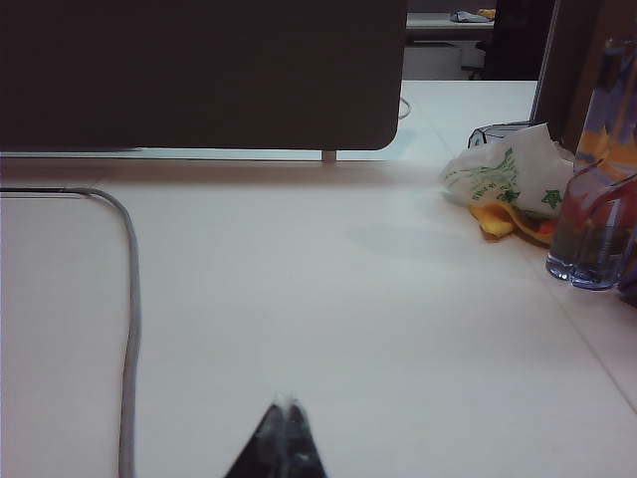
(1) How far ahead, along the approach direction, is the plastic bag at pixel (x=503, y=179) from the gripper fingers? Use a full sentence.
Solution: Projected onto the approach axis, the distance from the fingertips to the plastic bag at pixel (x=503, y=179) comes to 35.0 centimetres.
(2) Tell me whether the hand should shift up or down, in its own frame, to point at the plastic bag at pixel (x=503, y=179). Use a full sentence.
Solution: In gripper coordinates, the vertical direction toward the plastic bag at pixel (x=503, y=179) is down.
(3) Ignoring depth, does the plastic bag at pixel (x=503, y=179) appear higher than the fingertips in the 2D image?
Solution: Yes.
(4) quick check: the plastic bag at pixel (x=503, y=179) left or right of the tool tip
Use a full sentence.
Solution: Aligning the TCP with the plastic bag at pixel (x=503, y=179) requires a shift to the right.
